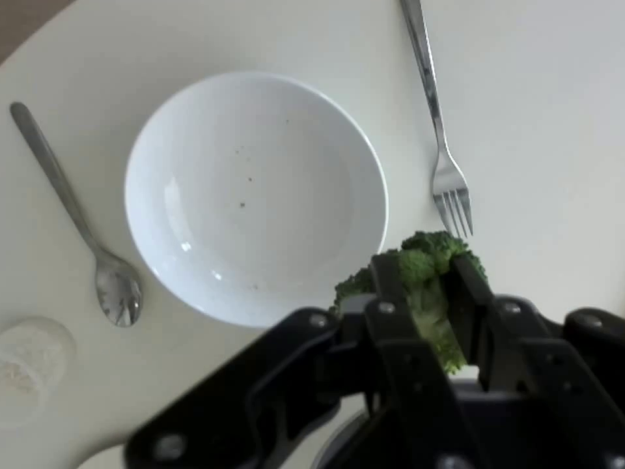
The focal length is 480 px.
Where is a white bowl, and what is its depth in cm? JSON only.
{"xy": [258, 187], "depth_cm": 37.4}
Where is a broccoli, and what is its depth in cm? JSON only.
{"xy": [428, 248], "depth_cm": 17.3}
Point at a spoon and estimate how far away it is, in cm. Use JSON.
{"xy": [116, 275], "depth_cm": 39.5}
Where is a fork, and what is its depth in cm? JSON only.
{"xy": [451, 196], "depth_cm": 37.6}
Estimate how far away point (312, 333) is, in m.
0.11
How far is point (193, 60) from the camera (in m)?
0.35
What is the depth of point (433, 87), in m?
0.35
